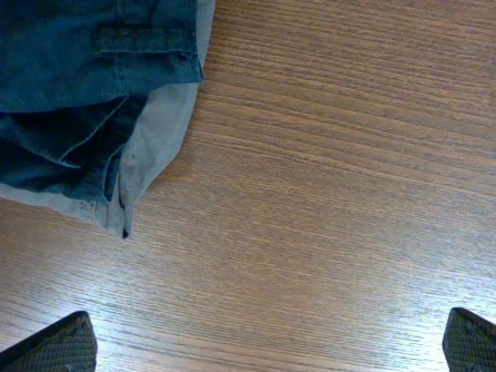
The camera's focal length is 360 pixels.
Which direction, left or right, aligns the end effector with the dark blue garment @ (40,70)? left
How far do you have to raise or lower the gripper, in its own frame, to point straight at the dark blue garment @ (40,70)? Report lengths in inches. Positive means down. -2
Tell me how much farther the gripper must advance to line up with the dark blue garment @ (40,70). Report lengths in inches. 4
